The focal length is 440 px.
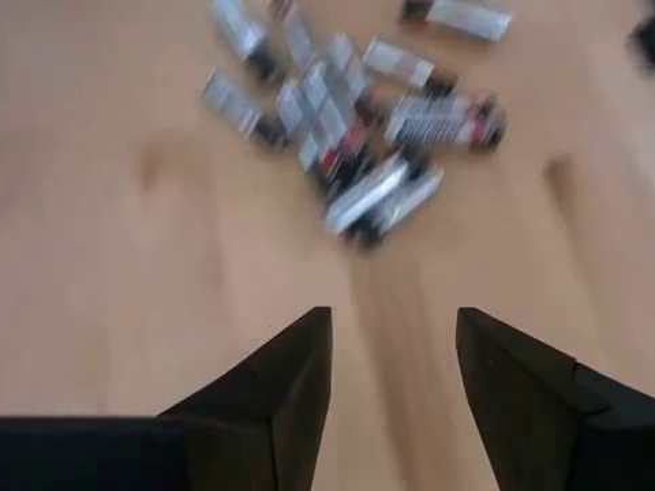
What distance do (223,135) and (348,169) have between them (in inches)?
2.31

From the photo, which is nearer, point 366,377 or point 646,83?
point 366,377

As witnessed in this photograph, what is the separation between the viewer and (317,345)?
83 mm

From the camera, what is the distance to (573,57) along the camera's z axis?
0.21 meters

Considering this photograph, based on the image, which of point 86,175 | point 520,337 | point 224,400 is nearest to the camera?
point 224,400

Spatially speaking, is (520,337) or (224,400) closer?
(224,400)

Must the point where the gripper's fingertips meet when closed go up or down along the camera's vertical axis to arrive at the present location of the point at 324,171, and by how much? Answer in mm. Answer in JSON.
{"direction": "up", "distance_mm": 50}

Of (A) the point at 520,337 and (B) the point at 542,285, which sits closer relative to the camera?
(A) the point at 520,337

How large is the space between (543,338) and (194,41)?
20.2 centimetres

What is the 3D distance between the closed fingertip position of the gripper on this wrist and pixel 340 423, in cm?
7.0

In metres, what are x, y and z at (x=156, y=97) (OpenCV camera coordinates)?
(-0.075, -0.065, 0.202)

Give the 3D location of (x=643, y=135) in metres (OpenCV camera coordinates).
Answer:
(0.148, -0.052, 0.195)

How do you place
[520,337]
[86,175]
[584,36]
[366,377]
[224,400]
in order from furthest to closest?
[584,36] → [86,175] → [366,377] → [520,337] → [224,400]

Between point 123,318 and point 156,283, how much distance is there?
0.057 ft

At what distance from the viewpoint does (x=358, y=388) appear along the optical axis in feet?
0.54

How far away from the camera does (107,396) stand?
0.539 feet

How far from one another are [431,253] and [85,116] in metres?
0.16

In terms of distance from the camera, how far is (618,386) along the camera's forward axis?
64 mm

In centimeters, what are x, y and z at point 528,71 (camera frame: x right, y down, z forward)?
(9.7, -8.4, 20.6)

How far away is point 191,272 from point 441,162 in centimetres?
11.4

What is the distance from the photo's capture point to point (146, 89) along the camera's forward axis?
0.666ft

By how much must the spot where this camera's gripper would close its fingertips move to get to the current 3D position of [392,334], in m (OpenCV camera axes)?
(0.006, 0.014, 0.061)

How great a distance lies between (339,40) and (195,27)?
0.07m

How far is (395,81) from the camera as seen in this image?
20.2cm

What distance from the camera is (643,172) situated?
190mm

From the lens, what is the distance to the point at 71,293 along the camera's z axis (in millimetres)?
176

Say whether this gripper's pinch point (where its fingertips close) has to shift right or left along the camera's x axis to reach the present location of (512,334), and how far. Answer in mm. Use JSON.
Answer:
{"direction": "right", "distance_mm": 18}
